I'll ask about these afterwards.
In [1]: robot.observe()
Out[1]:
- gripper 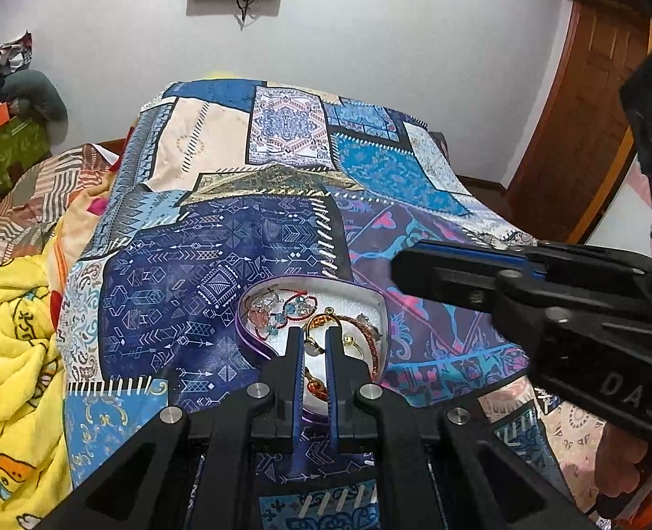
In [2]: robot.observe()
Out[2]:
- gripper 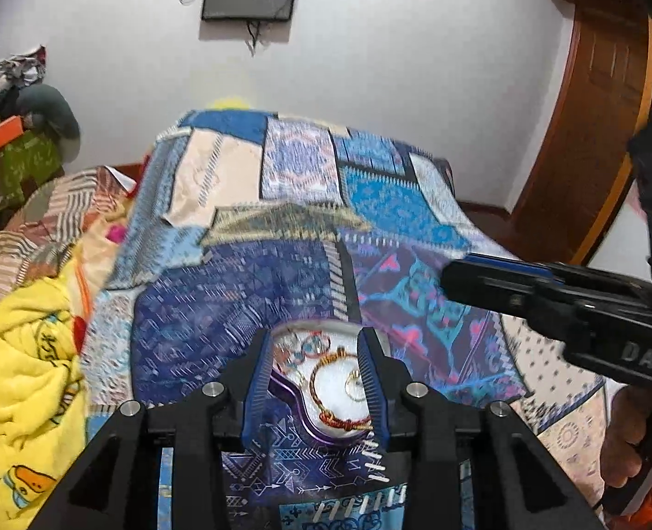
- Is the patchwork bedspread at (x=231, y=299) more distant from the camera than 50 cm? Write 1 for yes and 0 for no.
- 0
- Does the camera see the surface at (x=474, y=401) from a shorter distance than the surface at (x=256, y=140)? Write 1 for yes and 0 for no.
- 1
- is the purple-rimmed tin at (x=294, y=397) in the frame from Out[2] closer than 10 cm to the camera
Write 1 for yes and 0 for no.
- 0
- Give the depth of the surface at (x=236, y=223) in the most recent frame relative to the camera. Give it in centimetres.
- 39.8 cm
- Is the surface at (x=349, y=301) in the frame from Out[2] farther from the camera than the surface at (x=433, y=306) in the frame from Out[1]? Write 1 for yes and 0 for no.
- 1
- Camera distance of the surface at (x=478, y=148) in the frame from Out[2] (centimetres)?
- 156.9 cm
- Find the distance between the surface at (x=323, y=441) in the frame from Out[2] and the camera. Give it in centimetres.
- 15.4 cm
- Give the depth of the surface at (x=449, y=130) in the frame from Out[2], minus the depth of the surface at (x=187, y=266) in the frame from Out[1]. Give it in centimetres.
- 125.3 cm
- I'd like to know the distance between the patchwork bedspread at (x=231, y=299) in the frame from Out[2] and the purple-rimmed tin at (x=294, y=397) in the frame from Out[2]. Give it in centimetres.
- 10.5 cm
